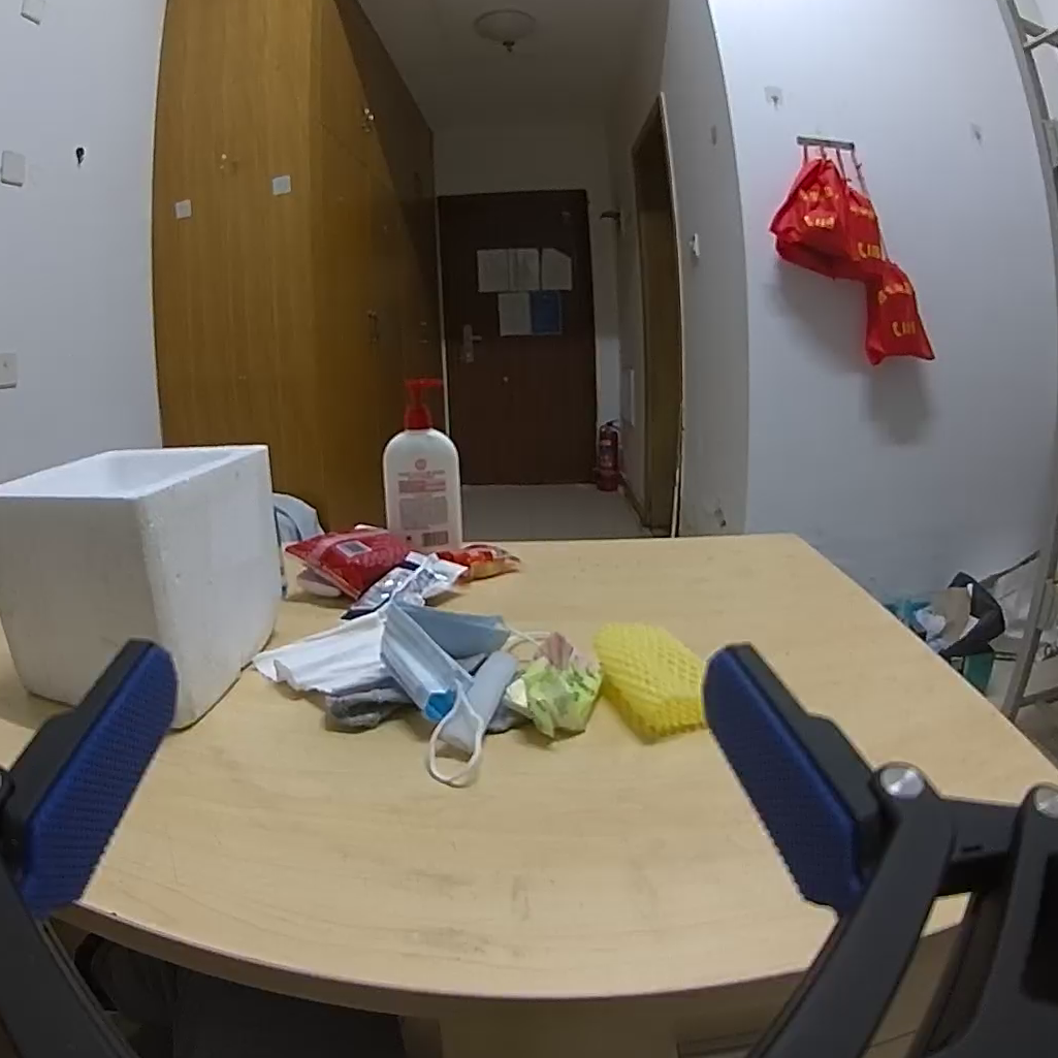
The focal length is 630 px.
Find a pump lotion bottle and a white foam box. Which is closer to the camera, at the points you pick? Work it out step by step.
Pump lotion bottle: pixel (422, 462), depth ≈ 67.2 cm
White foam box: pixel (113, 546), depth ≈ 34.7 cm
Comparison: 34.7 < 67.2
Answer: white foam box
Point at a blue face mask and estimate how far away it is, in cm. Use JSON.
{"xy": [462, 635], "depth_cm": 44.7}
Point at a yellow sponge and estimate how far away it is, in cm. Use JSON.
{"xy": [651, 676], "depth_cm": 36.6}
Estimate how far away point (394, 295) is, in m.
3.00
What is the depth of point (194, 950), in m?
0.20
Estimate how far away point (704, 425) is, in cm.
213.9
